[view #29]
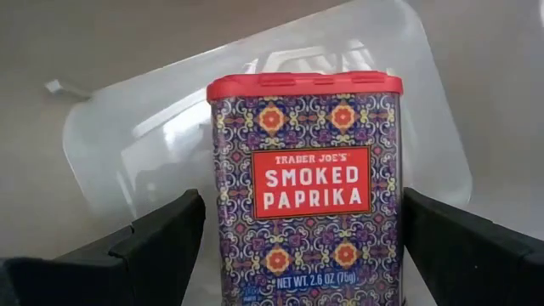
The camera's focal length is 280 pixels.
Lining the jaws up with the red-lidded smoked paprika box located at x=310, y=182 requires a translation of 0.1 cm to the right and 1.9 cm up.
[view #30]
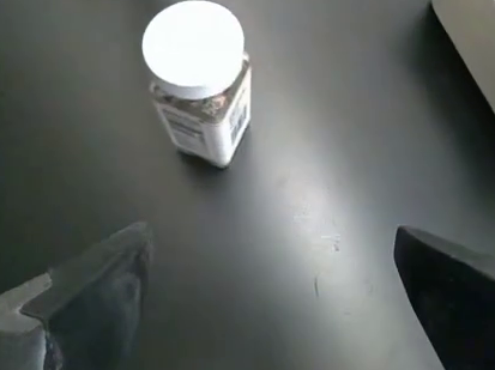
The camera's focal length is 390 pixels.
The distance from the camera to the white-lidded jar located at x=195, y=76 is 17.6 cm.
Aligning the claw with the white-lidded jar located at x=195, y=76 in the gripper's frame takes 2.8 cm to the left and 3.5 cm up.
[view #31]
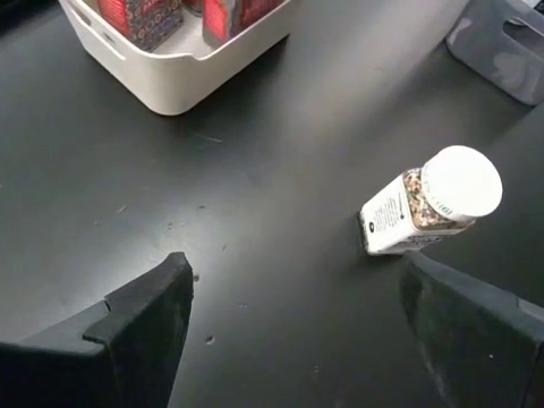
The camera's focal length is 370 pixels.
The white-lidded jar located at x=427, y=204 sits 14.6 cm from the gripper's fingertips.
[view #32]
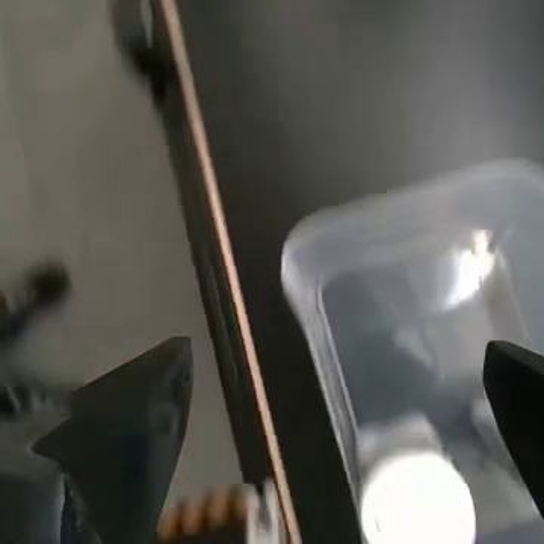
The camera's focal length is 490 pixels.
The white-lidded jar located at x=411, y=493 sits 13.6 cm from the gripper's fingertips.
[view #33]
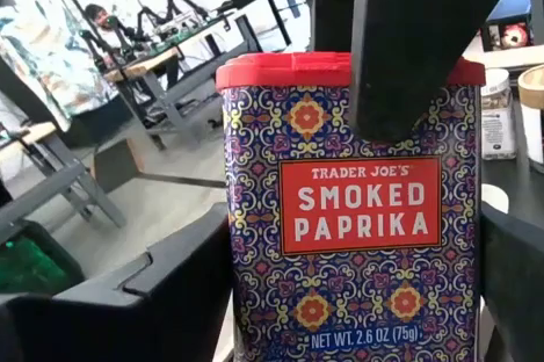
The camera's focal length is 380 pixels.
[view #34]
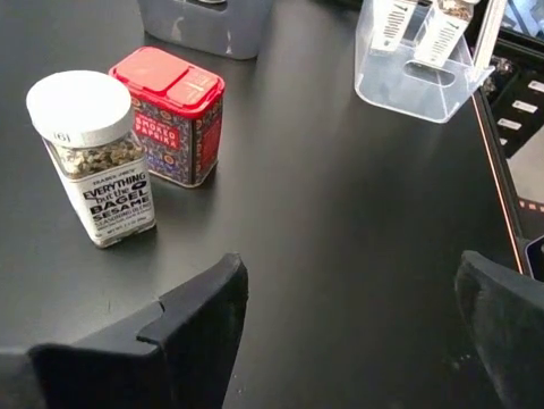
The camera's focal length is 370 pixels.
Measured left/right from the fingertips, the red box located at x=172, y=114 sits 10.4 cm to the left.
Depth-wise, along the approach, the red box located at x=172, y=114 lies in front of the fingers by 14.7 cm.
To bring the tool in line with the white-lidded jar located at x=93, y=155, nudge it left.
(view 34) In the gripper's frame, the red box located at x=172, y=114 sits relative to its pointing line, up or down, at 3.2 cm up.
